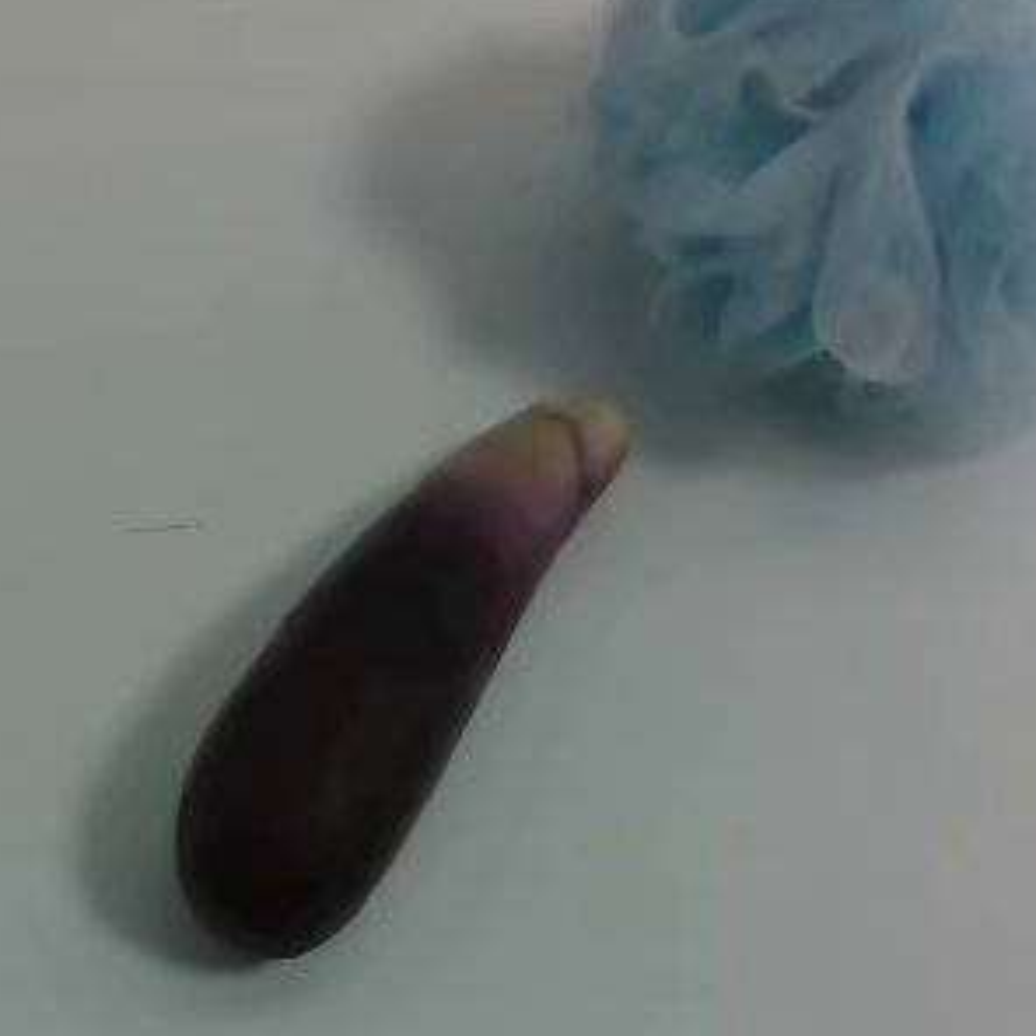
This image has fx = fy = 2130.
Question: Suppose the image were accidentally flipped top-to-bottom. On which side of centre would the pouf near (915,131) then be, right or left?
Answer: right

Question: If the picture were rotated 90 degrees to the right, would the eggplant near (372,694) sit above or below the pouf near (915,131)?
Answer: above

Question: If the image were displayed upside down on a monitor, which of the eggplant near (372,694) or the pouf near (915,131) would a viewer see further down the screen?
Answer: the pouf

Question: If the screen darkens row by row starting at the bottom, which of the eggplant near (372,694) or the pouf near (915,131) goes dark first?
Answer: the eggplant

